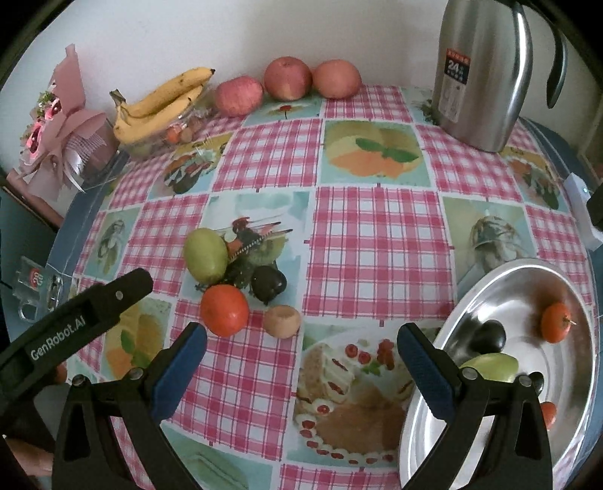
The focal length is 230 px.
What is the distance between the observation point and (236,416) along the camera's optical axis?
145 mm

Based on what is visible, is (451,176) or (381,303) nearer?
(381,303)

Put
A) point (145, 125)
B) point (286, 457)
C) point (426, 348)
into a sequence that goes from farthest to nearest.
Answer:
point (145, 125), point (286, 457), point (426, 348)

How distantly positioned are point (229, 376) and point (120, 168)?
47.4 cm

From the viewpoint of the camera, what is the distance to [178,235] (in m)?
0.23

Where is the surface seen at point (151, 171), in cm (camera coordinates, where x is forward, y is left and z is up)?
(29.8, 24.0, 14.2)

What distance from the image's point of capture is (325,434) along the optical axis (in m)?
0.13

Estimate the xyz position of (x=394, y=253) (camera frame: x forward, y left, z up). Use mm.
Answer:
(175, -75, 5)

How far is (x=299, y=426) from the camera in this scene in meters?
0.14

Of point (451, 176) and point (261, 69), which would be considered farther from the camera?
point (261, 69)

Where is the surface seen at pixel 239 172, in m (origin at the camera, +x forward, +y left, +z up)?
(0.246, 0.069, 0.099)

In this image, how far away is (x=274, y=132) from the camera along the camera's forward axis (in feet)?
0.87

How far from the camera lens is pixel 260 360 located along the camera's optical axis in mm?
163

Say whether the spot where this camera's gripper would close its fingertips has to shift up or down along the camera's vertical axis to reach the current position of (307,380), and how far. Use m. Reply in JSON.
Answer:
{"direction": "down", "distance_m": 0.051}

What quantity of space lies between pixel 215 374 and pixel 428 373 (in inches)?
6.22

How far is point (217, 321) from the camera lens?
151mm

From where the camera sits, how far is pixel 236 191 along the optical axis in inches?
9.27

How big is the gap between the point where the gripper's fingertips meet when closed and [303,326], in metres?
0.04

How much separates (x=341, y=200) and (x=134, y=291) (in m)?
0.18

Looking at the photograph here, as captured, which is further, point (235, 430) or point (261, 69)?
point (261, 69)

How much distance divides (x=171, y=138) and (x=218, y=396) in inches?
14.80

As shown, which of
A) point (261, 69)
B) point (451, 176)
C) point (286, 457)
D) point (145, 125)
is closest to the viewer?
point (286, 457)

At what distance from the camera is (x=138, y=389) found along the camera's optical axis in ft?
0.18

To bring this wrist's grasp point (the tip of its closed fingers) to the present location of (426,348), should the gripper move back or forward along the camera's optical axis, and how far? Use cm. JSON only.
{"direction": "back", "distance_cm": 4.9}

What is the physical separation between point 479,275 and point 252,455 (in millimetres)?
236

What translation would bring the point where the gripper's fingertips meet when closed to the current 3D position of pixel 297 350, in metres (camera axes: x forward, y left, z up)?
(0.032, 0.004, -0.031)

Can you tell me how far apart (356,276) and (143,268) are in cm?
22.9
